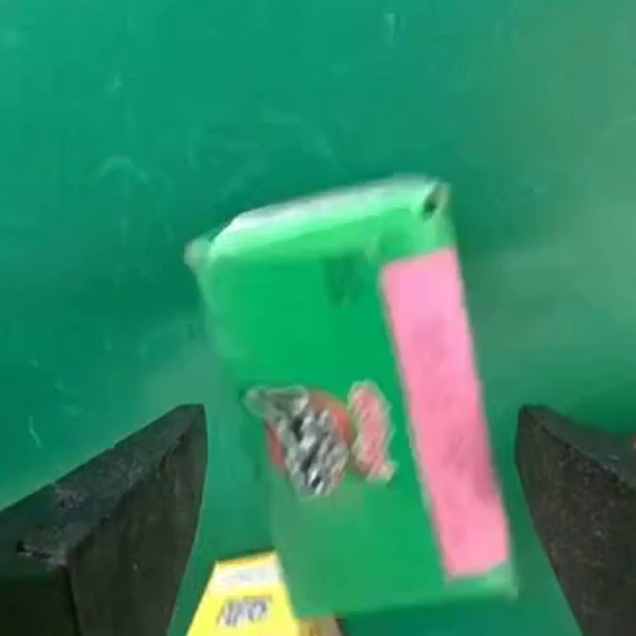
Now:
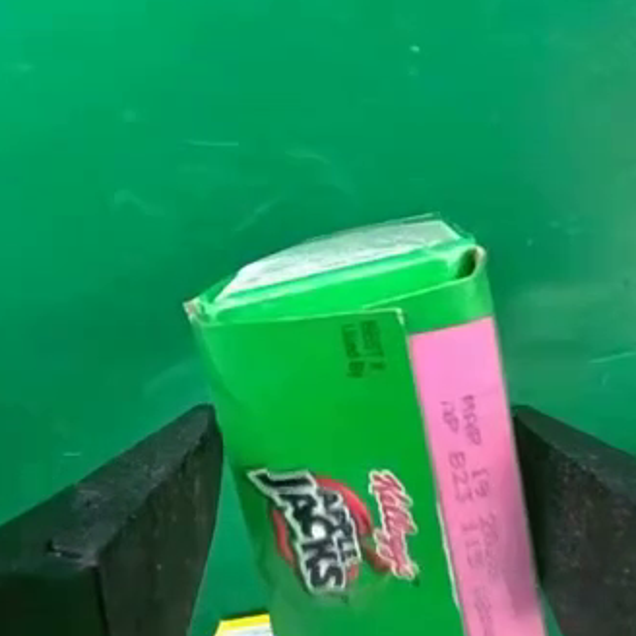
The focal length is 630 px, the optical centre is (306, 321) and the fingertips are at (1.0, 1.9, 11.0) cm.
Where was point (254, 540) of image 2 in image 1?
[251, 459]
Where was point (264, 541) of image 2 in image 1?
[260, 458]
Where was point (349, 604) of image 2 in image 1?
[335, 502]
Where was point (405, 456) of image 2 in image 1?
[380, 372]
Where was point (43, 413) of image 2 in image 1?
[43, 370]
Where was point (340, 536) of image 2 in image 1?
[329, 441]
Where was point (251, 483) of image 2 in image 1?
[246, 410]
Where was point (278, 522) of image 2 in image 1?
[274, 436]
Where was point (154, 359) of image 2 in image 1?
[148, 318]
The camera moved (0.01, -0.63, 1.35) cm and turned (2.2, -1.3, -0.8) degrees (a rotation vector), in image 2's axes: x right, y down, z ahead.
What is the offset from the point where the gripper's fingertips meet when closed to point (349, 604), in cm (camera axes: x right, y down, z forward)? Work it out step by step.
Match in image 1: (335, 502)
Lens distortion: small
Corrected for the turn = (335, 502) rotated by (-2.2, 1.3, 0.8) degrees = (347, 529)
Parallax in y = 529 - 604 = -75 px
Pixels from centre = 529 - 321 = 208 px
Depth = (focal length · move down - pixels from centre · move ahead) / parallax = (630 · (-0.63) - 208 · 1.35) / (-75) = (-396.9 - 280.8) / (-75) = -677.7 / (-75) = 9.0 cm
Right of the camera = (x - centre x) · depth / focal length = (349 - 306) · 9.0 / 630 = 0.6 cm
Down from the camera = (y - centre y) · depth / focal length = (604 - 321) · 9.0 / 630 = 4.0 cm
From the fingertips = (right, down, depth) - fingertips = (0.6, 4.0, 9.0) - (1.0, 1.9, 11.0) = (-0.4, 2.1, -2.0) cm
Between the fingers? maybe
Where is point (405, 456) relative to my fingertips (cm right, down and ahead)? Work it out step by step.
Match in image 1: (380, 372)
Lens distortion: small
Corrected for the turn = (380, 372) rotated by (-2.2, 1.3, 0.8) degrees = (394, 398)
Parallax in y = 398 - 456 = -58 px
Pixels from centre = 398 - 321 = 77 px
Depth = (focal length · move down - pixels from centre · move ahead) / parallax = (630 · (-0.63) - 77 · 1.35) / (-58) = (-396.9 - 103.95) / (-58) = -500.85 / (-58) = 8.6 cm
Right of the camera = (x - centre x) · depth / focal length = (405 - 306) · 8.6 / 630 = 1.4 cm
Down from the camera = (y - centre y) · depth / focal length = (456 - 321) · 8.6 / 630 = 1.8 cm
From the fingertips = (right, down, depth) - fingertips = (1.4, 1.8, 8.6) - (1.0, 1.9, 11.0) = (0.4, -0.1, -2.4) cm
Between the fingers? yes
